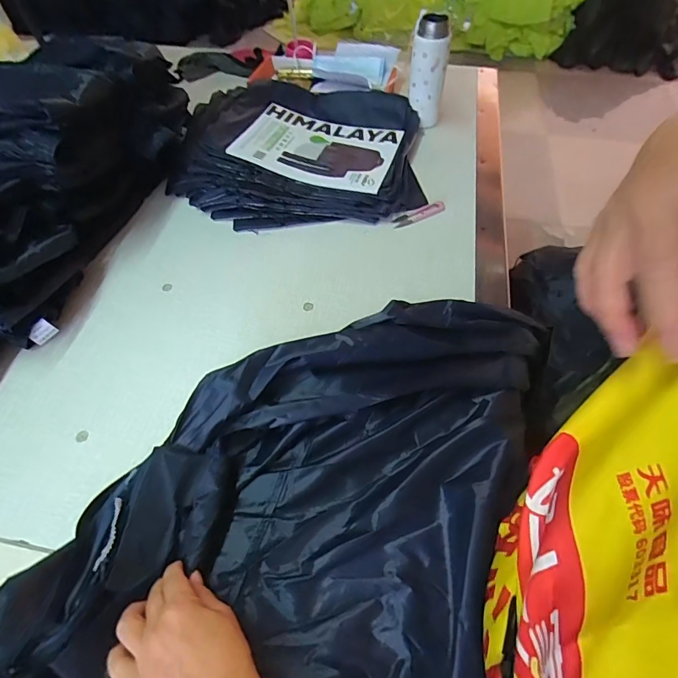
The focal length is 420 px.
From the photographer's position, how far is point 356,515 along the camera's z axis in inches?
17.35

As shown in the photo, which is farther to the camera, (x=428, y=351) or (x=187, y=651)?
(x=428, y=351)

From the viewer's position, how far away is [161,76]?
715mm

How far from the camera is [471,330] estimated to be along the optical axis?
0.533 meters

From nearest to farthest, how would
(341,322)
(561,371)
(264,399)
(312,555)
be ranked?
1. (312,555)
2. (264,399)
3. (341,322)
4. (561,371)

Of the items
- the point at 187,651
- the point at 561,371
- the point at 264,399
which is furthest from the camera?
the point at 561,371

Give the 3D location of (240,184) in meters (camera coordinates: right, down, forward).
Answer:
(-0.170, -0.267, 0.721)

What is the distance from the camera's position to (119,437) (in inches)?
19.63

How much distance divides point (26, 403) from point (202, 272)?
0.943 feet

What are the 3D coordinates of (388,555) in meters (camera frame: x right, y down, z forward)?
(0.050, 0.217, 0.420)

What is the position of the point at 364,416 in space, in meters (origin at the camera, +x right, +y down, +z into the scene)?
(0.029, 0.089, 0.482)

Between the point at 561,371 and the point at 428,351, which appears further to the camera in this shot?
the point at 561,371

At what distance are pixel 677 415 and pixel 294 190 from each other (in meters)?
0.651

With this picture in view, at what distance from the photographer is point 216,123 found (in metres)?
0.811

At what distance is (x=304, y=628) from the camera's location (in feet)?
1.257

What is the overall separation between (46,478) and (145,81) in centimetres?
59.9

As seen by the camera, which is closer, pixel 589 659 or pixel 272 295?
pixel 589 659

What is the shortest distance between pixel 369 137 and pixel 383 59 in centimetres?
24.8

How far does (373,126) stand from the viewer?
2.762 ft

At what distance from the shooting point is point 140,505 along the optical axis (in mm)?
421

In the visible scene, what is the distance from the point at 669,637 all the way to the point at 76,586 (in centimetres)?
42.6

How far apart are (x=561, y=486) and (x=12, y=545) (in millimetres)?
518

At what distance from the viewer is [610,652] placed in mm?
171
